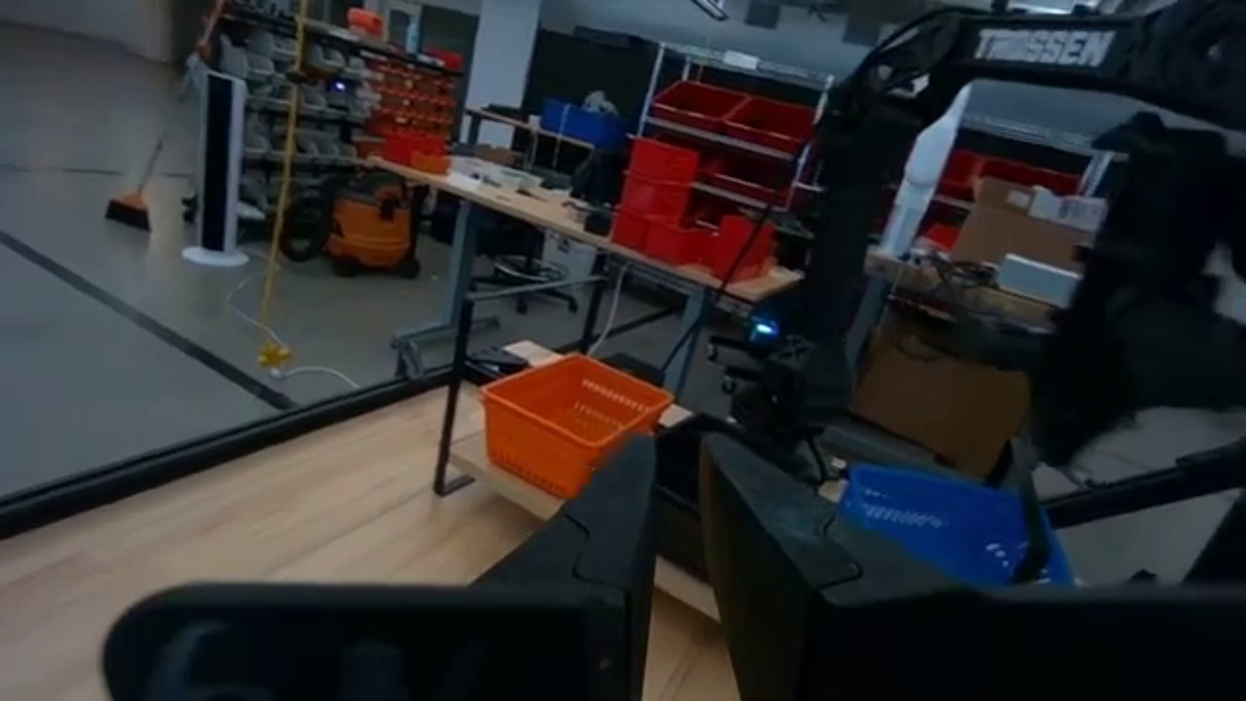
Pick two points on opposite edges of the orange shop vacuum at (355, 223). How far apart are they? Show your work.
Physical span ≈ 69.5 cm
Edge pixels: (287, 218), (417, 228)
Span in pixels = √((417 − 287)² + (228 − 218)²) = 130 px
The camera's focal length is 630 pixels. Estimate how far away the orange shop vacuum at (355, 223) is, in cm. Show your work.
Distance = focal length × physical span ÷ span in pixels = 630 × 69.5 ÷ 130 = 336.8 cm
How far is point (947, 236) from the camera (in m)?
2.402
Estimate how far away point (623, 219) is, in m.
2.244
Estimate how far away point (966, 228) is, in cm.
232.7
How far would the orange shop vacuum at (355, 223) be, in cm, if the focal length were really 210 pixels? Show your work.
Distance = focal length × physical span ÷ span in pixels = 210 × 69.5 ÷ 130 = 112.3 cm
